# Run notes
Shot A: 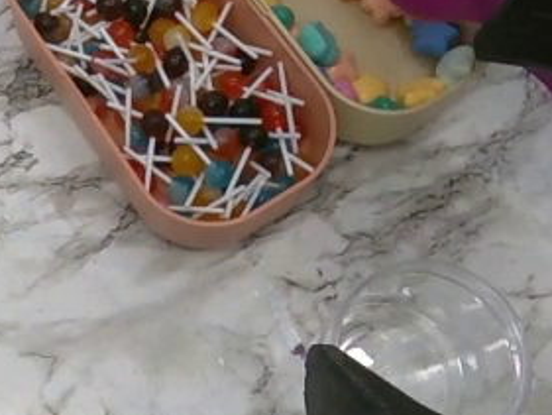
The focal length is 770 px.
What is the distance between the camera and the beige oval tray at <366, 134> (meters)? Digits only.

0.403

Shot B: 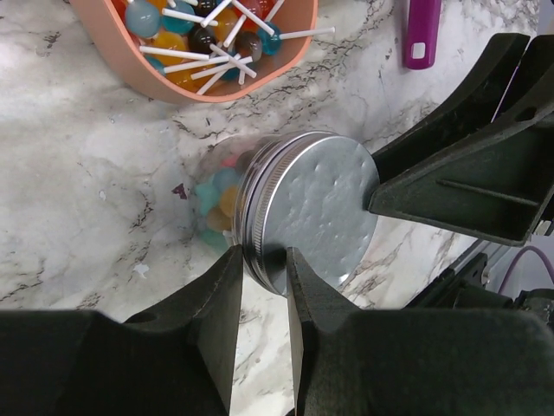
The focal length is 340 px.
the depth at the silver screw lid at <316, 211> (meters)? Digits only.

0.155

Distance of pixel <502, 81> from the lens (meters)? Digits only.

0.191

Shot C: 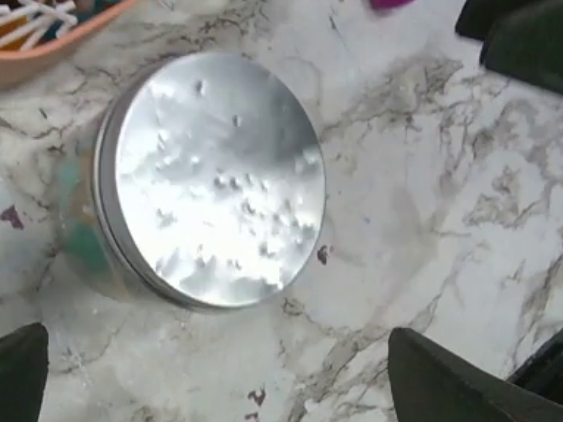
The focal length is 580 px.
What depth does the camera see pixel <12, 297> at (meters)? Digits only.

0.204

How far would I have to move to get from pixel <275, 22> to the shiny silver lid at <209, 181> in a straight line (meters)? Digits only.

0.140

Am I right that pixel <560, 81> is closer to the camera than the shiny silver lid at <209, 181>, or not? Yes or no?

Yes.

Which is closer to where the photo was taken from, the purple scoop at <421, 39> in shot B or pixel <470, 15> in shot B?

purple scoop at <421, 39> in shot B

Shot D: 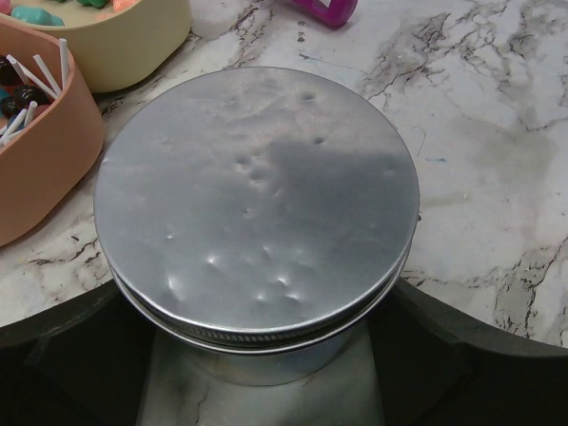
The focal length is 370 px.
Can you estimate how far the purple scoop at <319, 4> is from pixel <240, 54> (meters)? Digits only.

0.059

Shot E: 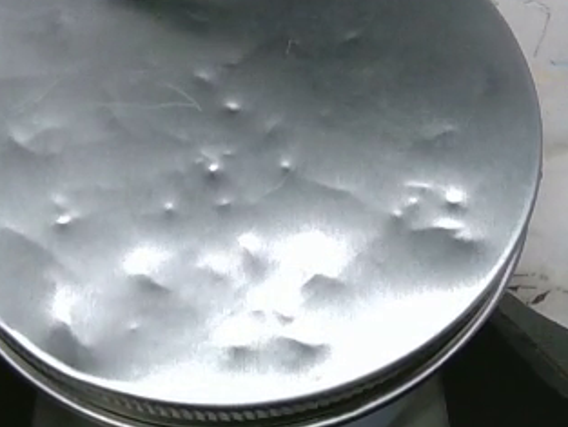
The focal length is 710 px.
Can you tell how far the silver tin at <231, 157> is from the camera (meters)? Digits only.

0.090

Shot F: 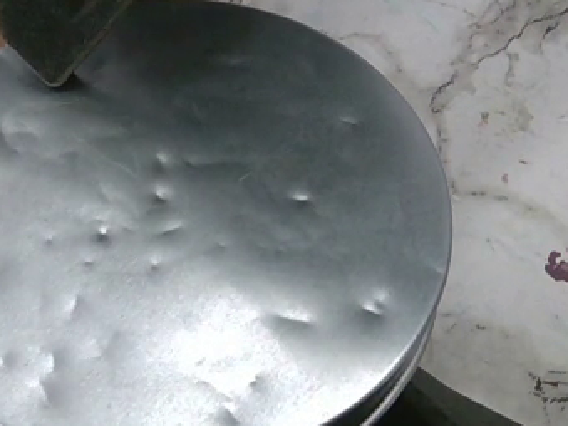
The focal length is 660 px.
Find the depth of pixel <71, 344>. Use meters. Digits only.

0.080

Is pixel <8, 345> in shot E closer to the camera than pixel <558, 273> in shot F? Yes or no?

Yes.

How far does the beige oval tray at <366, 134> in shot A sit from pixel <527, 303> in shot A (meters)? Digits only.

0.117

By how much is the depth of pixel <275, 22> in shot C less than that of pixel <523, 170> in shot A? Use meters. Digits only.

0.142

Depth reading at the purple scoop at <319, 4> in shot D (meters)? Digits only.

0.237

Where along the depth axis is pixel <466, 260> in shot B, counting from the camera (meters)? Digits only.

0.480

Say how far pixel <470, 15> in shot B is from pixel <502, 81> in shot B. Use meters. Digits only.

0.230

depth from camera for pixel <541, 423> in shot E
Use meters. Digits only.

0.089

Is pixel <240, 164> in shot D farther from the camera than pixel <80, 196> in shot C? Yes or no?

No.

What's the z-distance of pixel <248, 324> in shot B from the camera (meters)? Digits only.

0.237

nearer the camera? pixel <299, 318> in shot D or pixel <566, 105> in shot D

pixel <299, 318> in shot D

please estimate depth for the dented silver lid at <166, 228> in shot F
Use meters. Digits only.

0.090

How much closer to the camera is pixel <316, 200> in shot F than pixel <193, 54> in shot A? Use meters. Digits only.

0.304

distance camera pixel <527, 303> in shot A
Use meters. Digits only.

0.408

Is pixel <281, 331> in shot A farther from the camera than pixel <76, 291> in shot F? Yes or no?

Yes.

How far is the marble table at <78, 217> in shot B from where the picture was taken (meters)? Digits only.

0.156

